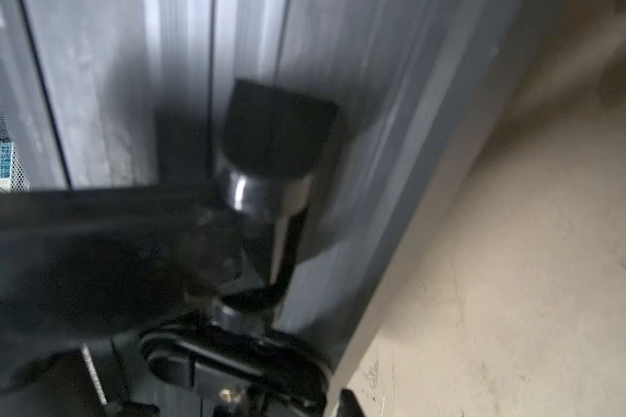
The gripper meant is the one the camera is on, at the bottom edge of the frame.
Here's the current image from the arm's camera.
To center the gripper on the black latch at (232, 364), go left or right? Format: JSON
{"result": "left"}
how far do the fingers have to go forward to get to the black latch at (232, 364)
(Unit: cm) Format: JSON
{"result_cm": 0.5}
